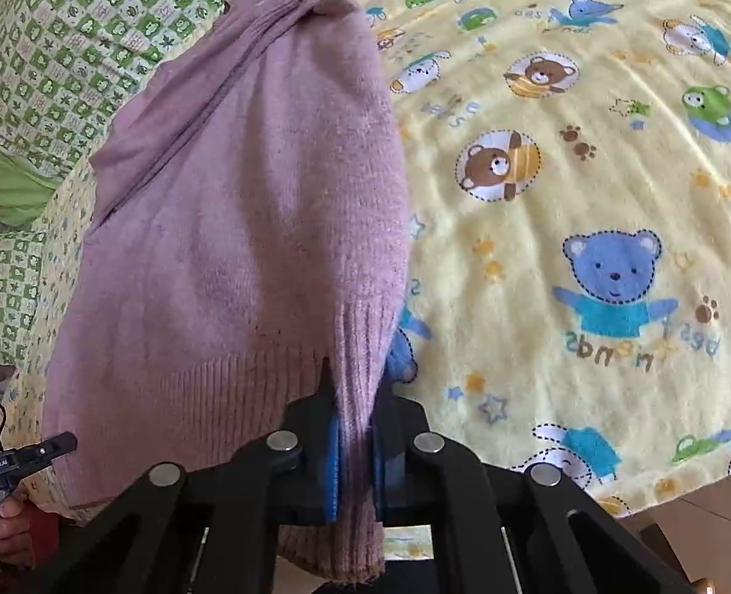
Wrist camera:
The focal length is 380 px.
Measure the point at (209, 19) to the point at (514, 186), straight line. I need it in cm.
60.3

How far is the point at (411, 502) located from the point at (369, 167) in cm?
11.6

How far into the scene is the point at (369, 167), counting from the camera in cm?
13.9

For this image, determine the depth of the point at (209, 19). I need it in cm.
44.8

Which of the point at (27, 277) and the point at (215, 76) is the camera farther from?
point at (27, 277)

Quick one: depth of the point at (411, 502) in cm?
6.7

